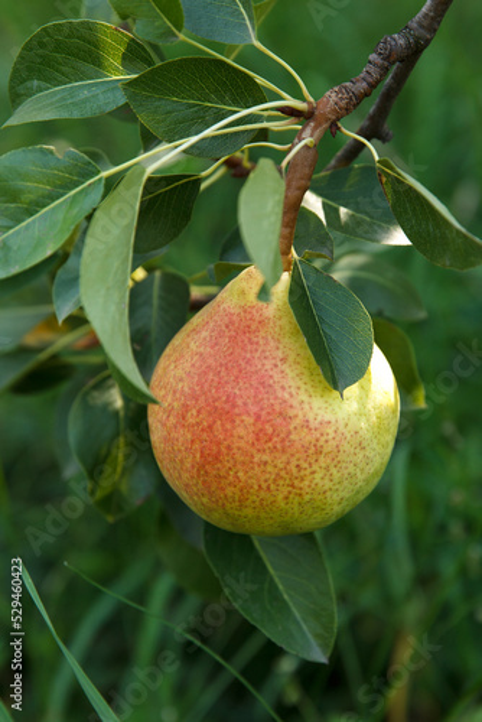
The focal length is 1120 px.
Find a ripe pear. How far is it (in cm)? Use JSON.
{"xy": [264, 419], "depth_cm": 35.4}
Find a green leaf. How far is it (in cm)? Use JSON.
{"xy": [113, 279], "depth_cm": 31.5}
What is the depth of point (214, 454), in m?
0.36
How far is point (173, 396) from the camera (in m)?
0.37
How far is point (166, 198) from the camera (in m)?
0.38
